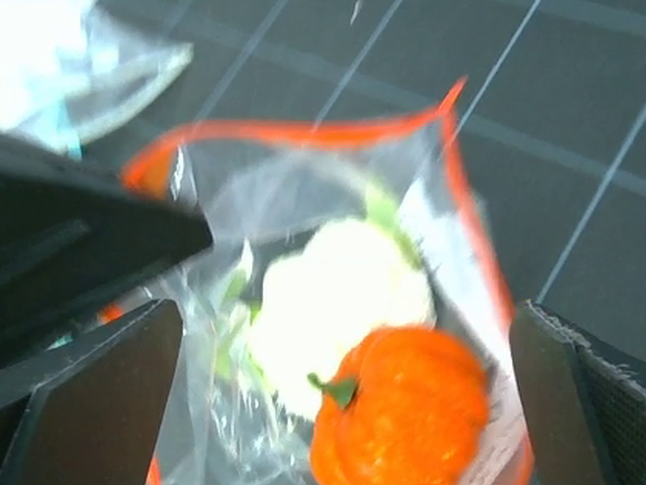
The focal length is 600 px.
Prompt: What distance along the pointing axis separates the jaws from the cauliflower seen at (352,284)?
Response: Estimated 4.8 inches.

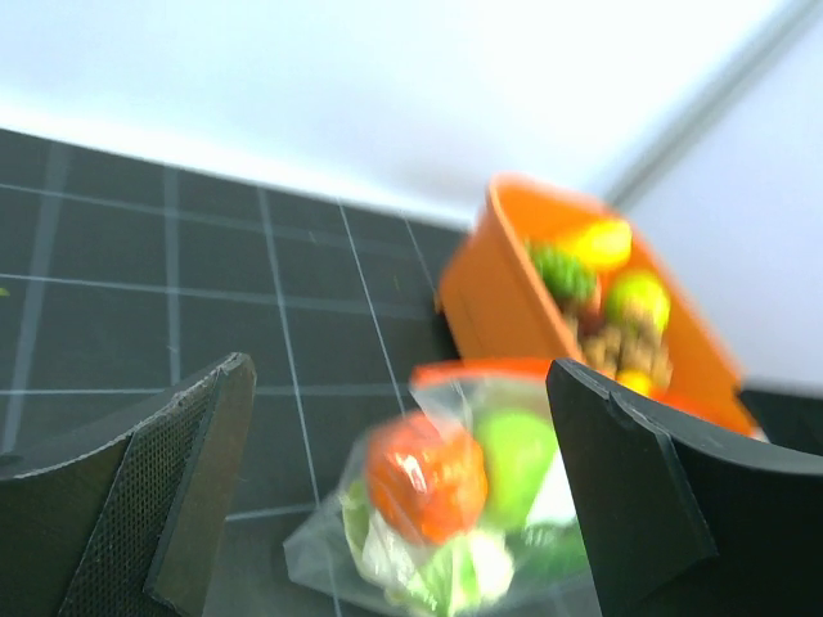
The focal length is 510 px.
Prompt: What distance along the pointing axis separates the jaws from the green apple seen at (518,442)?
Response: Estimated 1.8 inches.

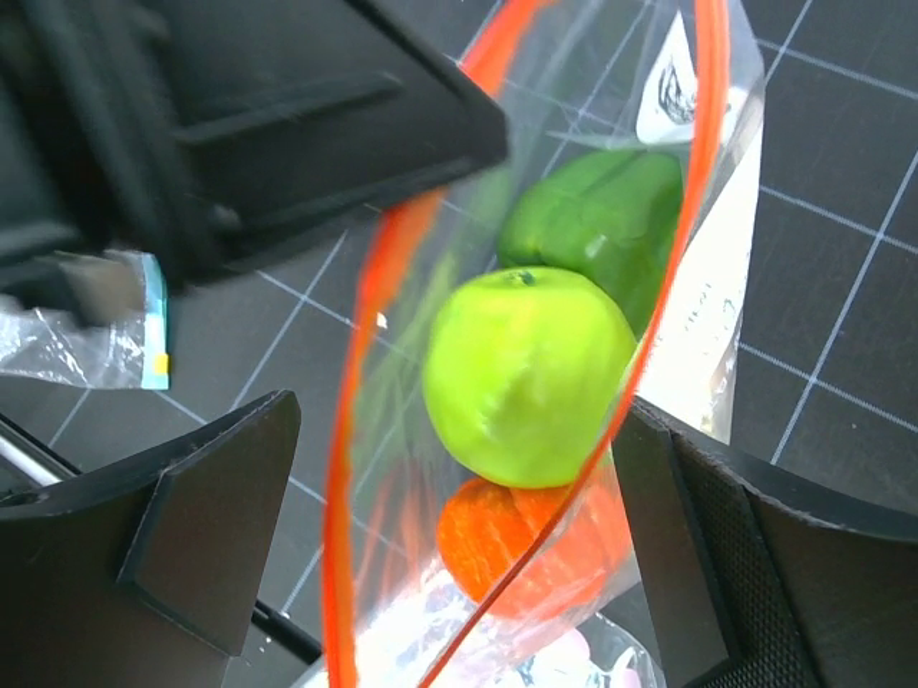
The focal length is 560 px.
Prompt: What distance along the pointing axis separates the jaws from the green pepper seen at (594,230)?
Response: Estimated 3.5 inches.

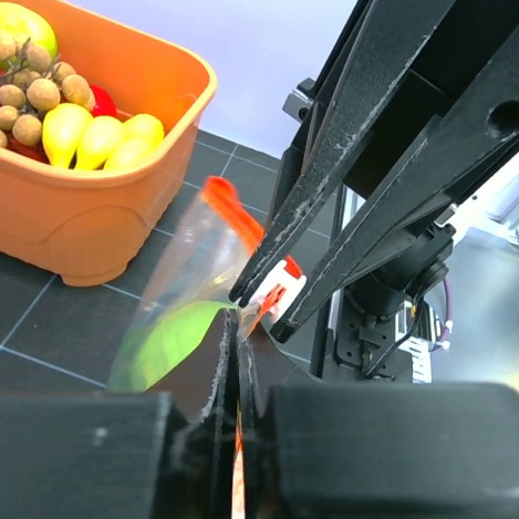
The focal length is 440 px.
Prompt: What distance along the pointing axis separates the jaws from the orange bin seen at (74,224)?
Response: Estimated 7.2 inches.

